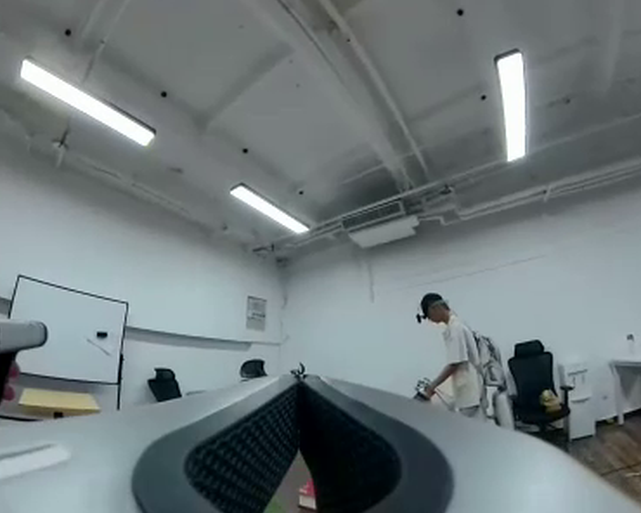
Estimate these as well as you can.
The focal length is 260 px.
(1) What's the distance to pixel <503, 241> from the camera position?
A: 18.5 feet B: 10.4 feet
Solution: B: 10.4 feet
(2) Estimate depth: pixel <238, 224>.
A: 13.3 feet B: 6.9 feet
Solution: A: 13.3 feet
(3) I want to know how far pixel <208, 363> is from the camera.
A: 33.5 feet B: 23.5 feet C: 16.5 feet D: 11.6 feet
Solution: D: 11.6 feet
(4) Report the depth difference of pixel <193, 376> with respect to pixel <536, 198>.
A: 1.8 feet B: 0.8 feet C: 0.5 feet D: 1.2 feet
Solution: A: 1.8 feet
